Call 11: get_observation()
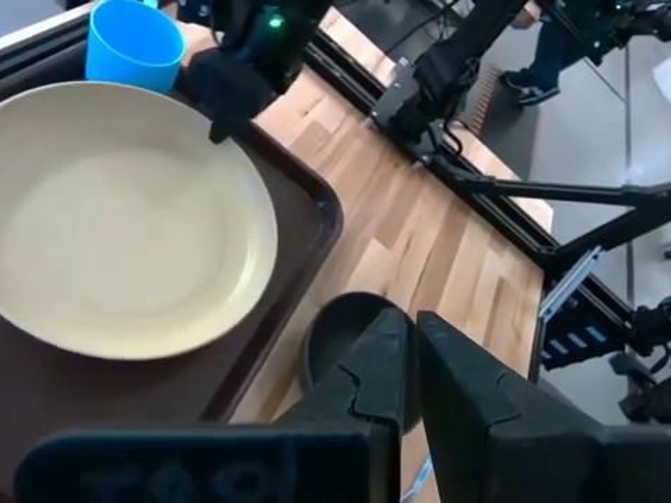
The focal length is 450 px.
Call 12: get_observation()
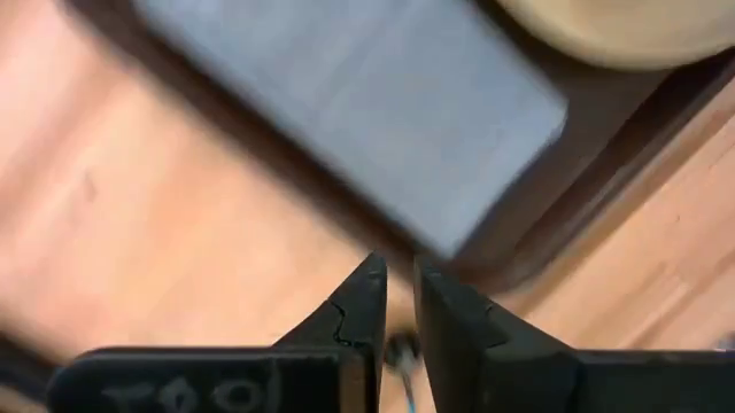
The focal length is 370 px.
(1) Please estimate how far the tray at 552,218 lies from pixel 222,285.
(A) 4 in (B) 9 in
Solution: B
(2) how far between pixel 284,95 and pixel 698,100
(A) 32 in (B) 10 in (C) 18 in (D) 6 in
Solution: B
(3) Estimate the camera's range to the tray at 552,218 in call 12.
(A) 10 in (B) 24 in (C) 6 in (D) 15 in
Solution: A
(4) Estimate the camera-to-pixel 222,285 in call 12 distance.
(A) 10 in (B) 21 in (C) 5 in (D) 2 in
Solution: A
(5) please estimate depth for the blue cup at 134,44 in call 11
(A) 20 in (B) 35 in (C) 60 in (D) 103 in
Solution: A
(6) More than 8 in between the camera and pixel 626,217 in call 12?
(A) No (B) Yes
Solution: B
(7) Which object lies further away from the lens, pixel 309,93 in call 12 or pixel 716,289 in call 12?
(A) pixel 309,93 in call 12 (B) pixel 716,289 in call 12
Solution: B
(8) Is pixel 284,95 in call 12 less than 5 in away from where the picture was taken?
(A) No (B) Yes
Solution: A
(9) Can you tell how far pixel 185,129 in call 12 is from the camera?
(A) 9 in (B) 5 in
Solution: A
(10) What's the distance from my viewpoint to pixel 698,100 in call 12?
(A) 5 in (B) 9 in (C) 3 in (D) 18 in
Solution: B
